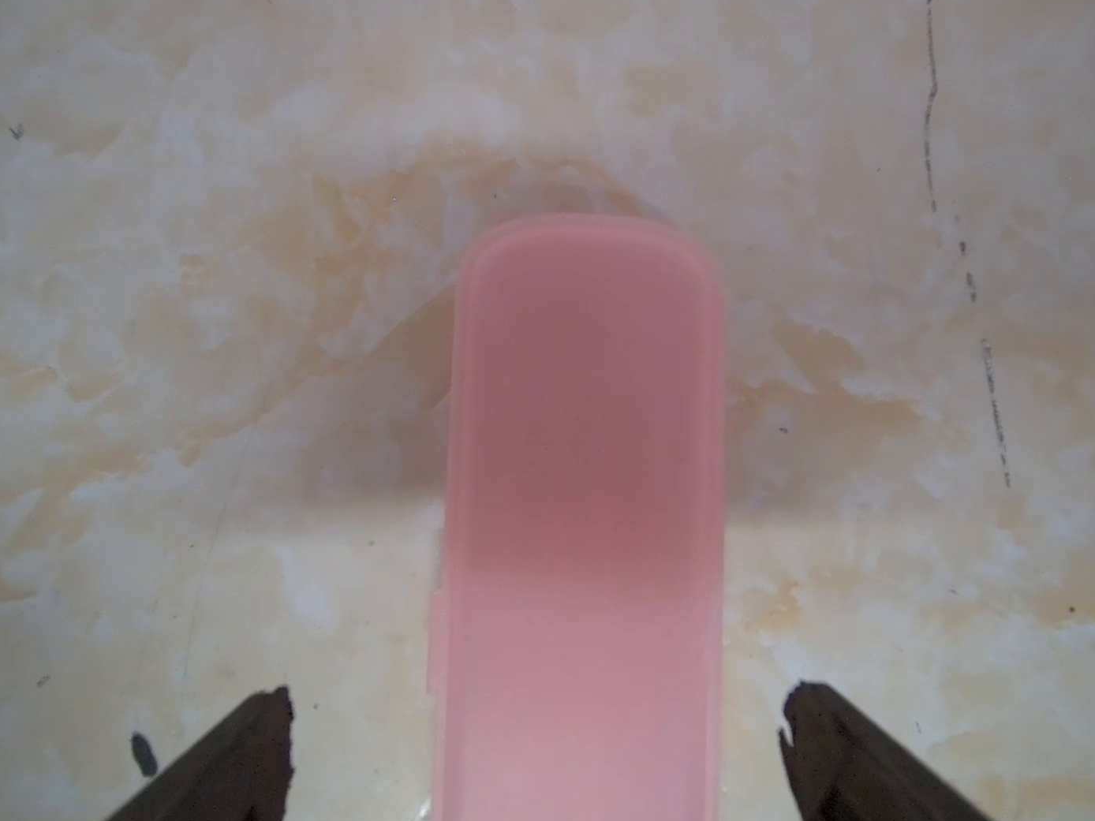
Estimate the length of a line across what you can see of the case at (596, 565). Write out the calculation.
True size ≈ 8.5 cm
Opposite edges: (441, 561), (722, 569)
Apparent size = √((722 - 441)² + (569 - 561)²) = 281 px
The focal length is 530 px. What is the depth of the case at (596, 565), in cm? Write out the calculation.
Depth = focal length · true size / apparent size = 530 · 8.5 / 281 = 16.0 cm
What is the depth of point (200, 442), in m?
0.161
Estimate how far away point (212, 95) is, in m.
0.167
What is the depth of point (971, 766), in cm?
16.0
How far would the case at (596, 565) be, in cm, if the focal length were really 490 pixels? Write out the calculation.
Depth = focal length · true size / apparent size = 490 · 8.5 / 281 = 14.8 cm
